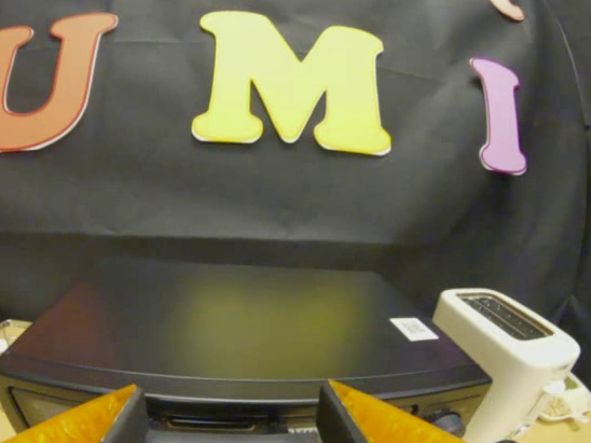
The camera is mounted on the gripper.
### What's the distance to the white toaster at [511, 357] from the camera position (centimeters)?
27.7

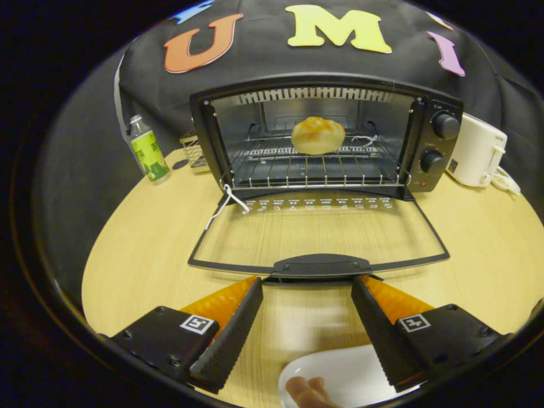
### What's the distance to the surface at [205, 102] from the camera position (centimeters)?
16.9

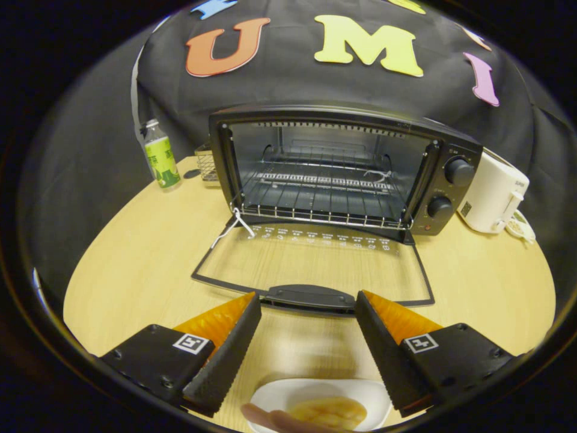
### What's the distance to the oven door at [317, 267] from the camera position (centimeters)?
24.0

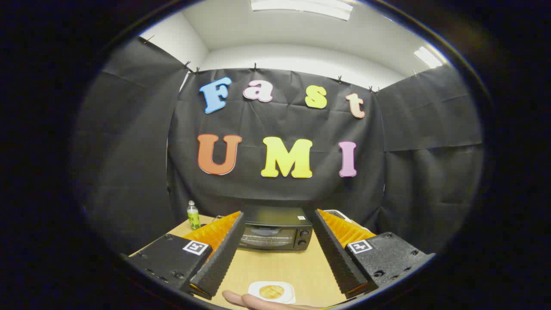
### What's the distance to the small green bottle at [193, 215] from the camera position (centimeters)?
56.1

